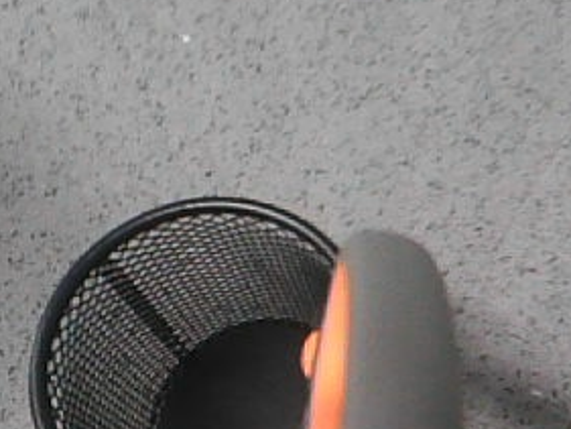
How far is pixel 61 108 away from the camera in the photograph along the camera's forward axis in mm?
405

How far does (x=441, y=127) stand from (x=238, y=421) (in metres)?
0.135

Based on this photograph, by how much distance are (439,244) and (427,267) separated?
264 mm

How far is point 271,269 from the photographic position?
0.987 ft

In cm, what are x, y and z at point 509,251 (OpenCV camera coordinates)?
(8.0, 1.3, 35.2)

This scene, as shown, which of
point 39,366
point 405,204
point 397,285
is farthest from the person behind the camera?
point 405,204

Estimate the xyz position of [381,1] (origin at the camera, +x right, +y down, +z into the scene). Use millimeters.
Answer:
(39, -87, 406)

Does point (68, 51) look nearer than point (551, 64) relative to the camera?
No

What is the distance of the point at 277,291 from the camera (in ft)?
1.042

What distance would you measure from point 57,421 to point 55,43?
206mm

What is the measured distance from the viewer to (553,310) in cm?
34.0

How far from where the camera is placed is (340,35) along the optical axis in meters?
0.402

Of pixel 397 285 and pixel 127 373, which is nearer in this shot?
pixel 397 285

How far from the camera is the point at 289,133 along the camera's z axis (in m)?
0.386

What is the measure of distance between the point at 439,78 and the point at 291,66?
0.059m

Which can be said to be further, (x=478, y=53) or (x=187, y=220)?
(x=478, y=53)

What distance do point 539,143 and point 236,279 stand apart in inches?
5.21

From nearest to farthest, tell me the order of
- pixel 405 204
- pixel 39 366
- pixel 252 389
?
pixel 39 366
pixel 252 389
pixel 405 204

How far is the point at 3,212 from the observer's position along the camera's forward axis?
389 millimetres

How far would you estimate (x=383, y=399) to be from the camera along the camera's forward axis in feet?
0.265

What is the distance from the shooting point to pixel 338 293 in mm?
103

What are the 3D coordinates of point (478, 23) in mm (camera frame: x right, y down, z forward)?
(77, -76, 395)

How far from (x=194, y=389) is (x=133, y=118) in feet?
0.380
